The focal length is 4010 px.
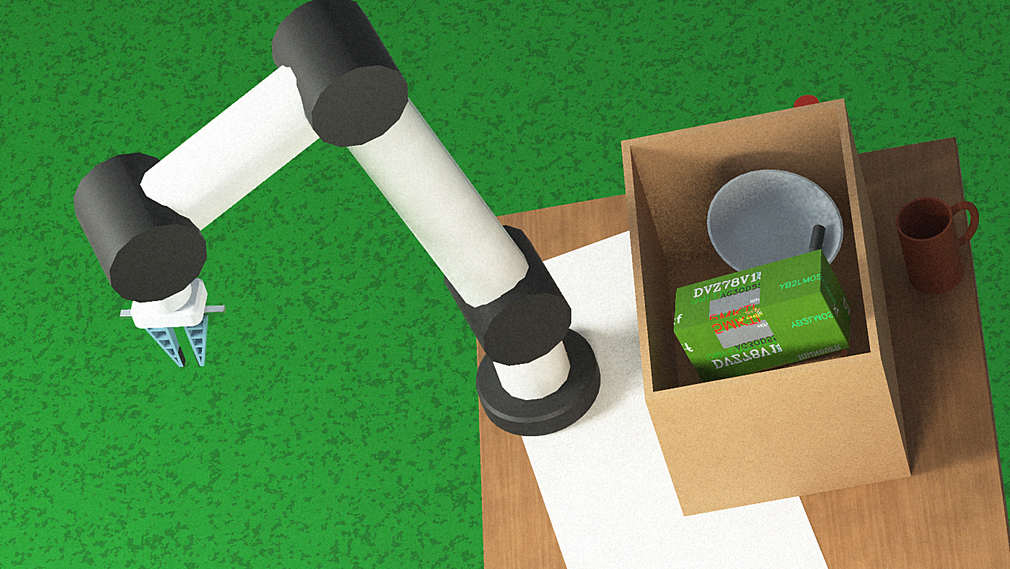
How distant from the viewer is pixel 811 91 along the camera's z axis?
6.152 metres

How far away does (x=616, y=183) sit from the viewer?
20.098ft

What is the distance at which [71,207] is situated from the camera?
6.355m

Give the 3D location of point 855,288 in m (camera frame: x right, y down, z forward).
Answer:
(0.408, 0.005, 4.677)

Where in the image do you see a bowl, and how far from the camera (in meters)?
[771, 219], 4.579 meters

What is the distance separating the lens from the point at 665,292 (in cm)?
469.1

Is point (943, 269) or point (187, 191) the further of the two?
point (943, 269)

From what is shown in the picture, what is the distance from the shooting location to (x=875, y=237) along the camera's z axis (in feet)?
15.406

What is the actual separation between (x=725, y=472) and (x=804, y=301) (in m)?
0.245

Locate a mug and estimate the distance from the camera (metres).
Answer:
[933,242], 4.578 metres

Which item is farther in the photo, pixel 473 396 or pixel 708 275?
pixel 473 396

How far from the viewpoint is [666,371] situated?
4540 millimetres

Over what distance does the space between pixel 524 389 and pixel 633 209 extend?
0.255m

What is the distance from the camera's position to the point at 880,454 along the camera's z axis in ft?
14.637

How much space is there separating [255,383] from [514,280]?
160.4cm

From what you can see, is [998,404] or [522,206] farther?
[522,206]

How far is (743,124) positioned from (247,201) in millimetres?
1824

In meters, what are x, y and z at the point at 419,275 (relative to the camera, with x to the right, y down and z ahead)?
(-0.130, -0.014, 6.100)

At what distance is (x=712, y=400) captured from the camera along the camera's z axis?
437.1cm
